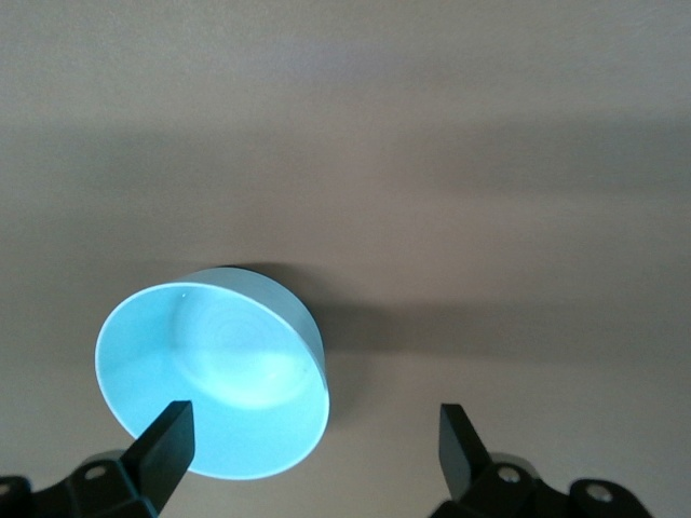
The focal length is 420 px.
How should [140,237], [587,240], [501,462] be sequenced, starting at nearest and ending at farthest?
[501,462], [587,240], [140,237]

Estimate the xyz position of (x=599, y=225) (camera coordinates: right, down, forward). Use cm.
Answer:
(11.8, -1.7, 19.5)

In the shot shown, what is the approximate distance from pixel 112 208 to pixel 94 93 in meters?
0.06

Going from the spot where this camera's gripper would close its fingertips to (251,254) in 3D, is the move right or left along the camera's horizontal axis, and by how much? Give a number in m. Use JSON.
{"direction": "left", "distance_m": 0.041}

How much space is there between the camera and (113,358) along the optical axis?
212 mm

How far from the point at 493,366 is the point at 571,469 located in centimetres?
9.1

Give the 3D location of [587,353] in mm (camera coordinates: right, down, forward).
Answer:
(128, 50, 221)

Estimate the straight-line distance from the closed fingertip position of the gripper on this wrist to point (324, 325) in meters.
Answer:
0.07

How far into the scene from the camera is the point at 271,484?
290mm

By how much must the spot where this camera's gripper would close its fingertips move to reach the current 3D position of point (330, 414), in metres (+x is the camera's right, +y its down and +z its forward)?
(0.000, 0.036, 0.095)

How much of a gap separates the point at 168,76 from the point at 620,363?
270mm

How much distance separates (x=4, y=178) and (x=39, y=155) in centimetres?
2.7

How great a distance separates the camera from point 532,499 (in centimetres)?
9.7

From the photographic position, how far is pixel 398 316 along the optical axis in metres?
0.23

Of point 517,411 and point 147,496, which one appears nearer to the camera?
point 147,496

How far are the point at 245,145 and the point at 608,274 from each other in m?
0.19

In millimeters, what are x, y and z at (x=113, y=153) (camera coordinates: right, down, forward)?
(-119, -54, 210)

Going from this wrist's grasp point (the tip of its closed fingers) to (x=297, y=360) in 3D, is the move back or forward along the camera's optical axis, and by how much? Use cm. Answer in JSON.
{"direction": "forward", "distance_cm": 7.9}

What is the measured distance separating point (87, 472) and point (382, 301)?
0.15 metres

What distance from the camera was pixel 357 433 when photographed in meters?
0.26

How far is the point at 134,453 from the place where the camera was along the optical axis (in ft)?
0.38

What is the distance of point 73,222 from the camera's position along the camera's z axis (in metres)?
0.23

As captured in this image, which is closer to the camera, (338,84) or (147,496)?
(147,496)

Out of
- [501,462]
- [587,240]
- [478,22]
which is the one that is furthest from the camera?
[587,240]

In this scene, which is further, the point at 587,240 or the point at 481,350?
the point at 481,350

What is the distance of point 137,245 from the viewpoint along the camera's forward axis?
229mm

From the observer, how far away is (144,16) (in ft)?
0.60
